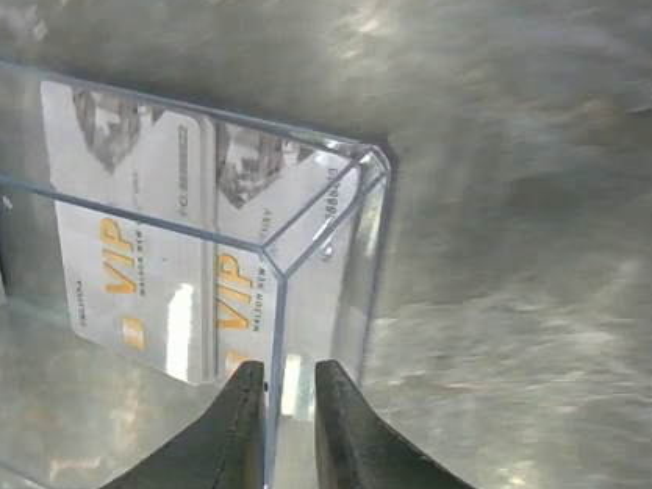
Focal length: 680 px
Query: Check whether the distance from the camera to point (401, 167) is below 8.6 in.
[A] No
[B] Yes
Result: [B] Yes
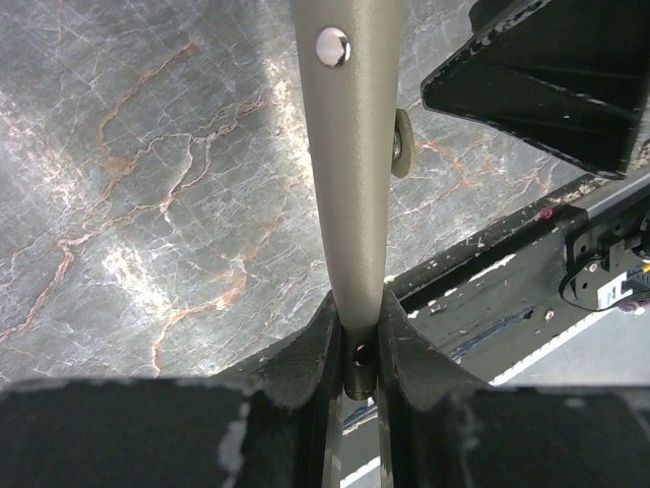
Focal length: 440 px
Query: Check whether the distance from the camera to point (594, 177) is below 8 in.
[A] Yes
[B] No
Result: [B] No
